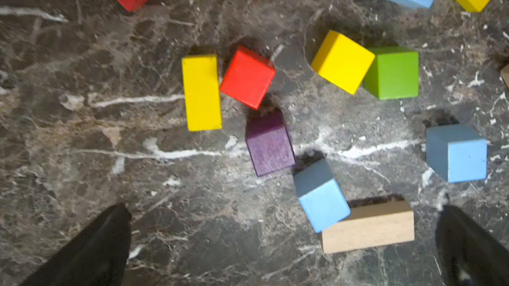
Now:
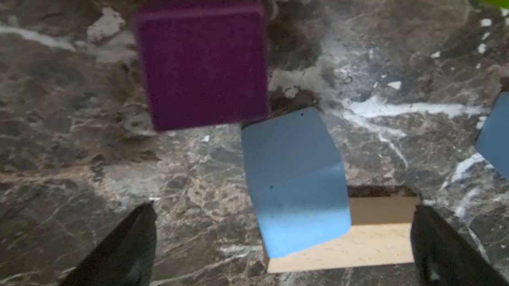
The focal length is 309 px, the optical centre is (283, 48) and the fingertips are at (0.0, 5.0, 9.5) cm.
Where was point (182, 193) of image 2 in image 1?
[273, 216]
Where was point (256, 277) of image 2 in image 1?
[323, 267]
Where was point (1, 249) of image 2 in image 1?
[199, 257]
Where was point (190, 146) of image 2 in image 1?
[272, 189]
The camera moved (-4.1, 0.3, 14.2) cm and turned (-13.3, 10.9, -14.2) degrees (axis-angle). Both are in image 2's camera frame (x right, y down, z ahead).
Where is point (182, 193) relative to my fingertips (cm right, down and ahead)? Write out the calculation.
Match in image 1: (273, 216)
Lens distortion: small, but non-square pixels can throw off triangulation
Depth by eye ~ 12.2 cm
Right of the camera ~ -4.0 cm
Down from the camera ~ 5.4 cm
Offset = (right, down, depth) - fingertips = (-4.0, 5.4, 12.2) - (0.0, 5.0, 9.5) = (-4.0, 0.4, 2.7) cm
Between the fingers? no
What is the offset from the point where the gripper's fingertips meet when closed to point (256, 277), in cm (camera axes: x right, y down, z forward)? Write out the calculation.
Match in image 1: (323, 267)
Lens distortion: small
Without the rotation = (323, 267) rotated by (13.3, -10.9, 14.2) degrees = (223, 171)
Shift in y = 171 - 277 = -106 px
Pixels from centre = 171 - 48 = 123 px
Depth = (focal length * move down - pixels from centre * move ahead) / shift = (309 * 0.3 - 123 * 14.2) / (-106) = (92.7 - 1746.6) / (-106) = -1653.9 / (-106) = 15.6 cm
Right of the camera ~ -1.4 cm
Down from the camera ~ 10.8 cm
Offset = (right, down, depth) - fingertips = (-1.4, 10.8, 15.6) - (0.0, 5.0, 9.5) = (-1.4, 5.8, 6.1) cm
Between the fingers? no
